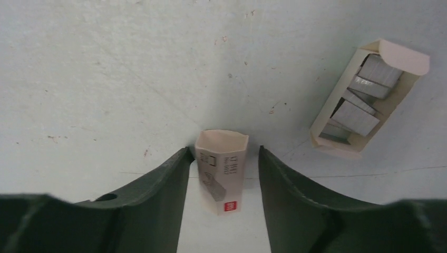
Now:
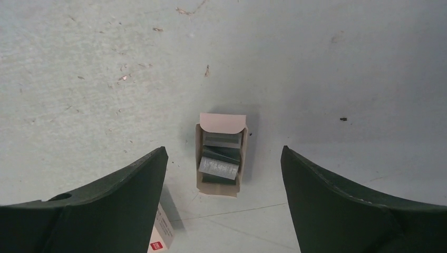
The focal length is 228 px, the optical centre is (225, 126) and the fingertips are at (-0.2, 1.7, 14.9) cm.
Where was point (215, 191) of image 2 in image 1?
[336, 146]
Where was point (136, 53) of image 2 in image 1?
out of view
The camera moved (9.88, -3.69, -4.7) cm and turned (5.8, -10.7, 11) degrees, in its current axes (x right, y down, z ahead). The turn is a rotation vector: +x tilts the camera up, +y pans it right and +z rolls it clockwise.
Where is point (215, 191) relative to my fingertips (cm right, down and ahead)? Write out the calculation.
Match in image 1: (336, 146)
Lens distortion: small
Without the rotation = (336, 146) rotated by (-5.8, 10.7, -11) degrees = (401, 144)
Disparity in x = 401 - 215 = 186 px
Pixels from centre = 401 - 225 = 176 px
Depth = (focal length * move right - pixels from centre * move ahead) / disparity = (228 * 9.88 - 176 * (-4.7)) / 186 = (2252.64 - (-827.2)) / 186 = 3079.84 / 186 = 16.6 cm
Right of the camera = (x - centre x) * depth / focal length = (215 - 225) * 16.6 / 228 = -0.7 cm
Down from the camera = (y - centre y) * depth / focal length = (191 - 126) * 16.6 / 228 = 4.7 cm
Offset = (right, down, depth) - fingertips = (-0.7, 4.7, 16.6) - (-0.2, 1.7, 14.9) = (-0.5, 3.0, 1.7) cm
Between the fingers? no
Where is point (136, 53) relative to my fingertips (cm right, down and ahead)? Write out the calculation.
Match in image 1: out of view, so can't triangulate
Depth: about 14.0 cm
Right of the camera = (x - centre x) * depth / focal length = (136 - 225) * 14.0 / 228 = -5.5 cm
Down from the camera = (y - centre y) * depth / focal length = (53 - 126) * 14.0 / 228 = -4.5 cm
Offset = (right, down, depth) - fingertips = (-5.5, -4.5, 14.0) - (-0.2, 1.7, 14.9) = (-5.3, -6.2, -0.9) cm
Between the fingers? no
